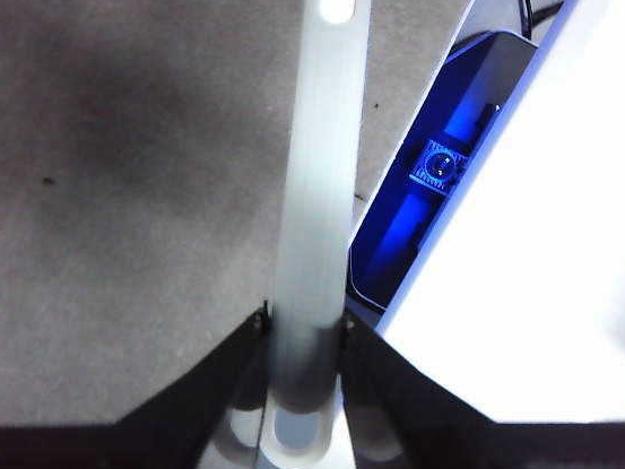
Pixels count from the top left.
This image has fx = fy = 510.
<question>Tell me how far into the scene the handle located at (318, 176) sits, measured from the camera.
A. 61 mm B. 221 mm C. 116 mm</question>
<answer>C</answer>
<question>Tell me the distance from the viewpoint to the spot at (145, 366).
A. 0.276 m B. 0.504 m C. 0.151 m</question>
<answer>A</answer>
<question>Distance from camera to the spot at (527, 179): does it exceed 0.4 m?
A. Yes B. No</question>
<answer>B</answer>
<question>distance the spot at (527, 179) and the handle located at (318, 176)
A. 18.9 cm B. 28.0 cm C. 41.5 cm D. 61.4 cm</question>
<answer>A</answer>
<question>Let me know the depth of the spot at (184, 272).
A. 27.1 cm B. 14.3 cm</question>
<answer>A</answer>
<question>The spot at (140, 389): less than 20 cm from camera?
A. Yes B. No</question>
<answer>B</answer>
